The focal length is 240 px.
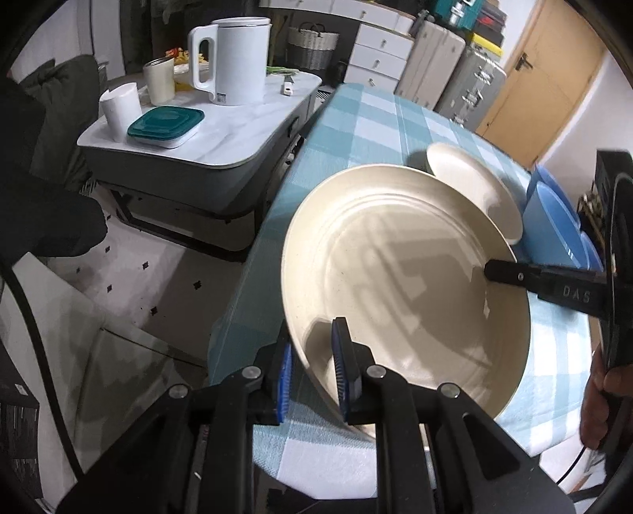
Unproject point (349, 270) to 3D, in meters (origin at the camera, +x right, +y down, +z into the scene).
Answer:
(0.023, 0.004, 0.155)

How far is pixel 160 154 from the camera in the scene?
0.332 m

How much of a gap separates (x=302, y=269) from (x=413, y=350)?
0.091 meters

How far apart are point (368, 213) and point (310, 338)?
0.328ft

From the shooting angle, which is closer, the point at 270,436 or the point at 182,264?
the point at 270,436

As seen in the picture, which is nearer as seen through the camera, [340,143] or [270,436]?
[270,436]

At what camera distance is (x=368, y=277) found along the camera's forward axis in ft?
0.518

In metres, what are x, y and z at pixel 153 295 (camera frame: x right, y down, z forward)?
(-0.420, 0.084, 0.530)

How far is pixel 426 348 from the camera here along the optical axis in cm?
14.7

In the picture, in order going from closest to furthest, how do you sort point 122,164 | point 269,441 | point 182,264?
point 269,441 < point 122,164 < point 182,264

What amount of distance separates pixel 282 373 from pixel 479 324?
154 mm

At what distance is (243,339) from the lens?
0.153 m

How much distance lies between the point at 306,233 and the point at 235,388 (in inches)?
3.93

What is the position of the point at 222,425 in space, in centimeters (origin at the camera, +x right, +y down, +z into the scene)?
(-2.4, 4.2, 5.0)

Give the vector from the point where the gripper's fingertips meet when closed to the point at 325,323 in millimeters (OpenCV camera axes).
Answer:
(6, -2, 1)

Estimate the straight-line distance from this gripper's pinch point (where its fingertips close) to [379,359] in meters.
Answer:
0.045

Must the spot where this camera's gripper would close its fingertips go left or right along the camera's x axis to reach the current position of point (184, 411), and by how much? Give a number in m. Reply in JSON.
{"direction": "left", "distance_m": 0.037}

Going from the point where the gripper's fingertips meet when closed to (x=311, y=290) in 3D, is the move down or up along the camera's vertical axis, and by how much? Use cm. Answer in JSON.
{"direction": "up", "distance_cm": 2.0}

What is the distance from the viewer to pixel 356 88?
40.7cm

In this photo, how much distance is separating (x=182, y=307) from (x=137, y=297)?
14.2cm

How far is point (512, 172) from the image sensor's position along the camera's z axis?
1.368 feet

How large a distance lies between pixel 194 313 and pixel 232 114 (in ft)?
1.525

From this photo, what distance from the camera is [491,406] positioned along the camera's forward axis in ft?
0.341

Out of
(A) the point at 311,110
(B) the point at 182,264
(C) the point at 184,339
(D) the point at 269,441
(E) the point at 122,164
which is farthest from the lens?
(A) the point at 311,110

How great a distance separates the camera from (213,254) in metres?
0.608

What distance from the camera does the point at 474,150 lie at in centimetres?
39.3

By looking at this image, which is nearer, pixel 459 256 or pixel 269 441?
pixel 269 441
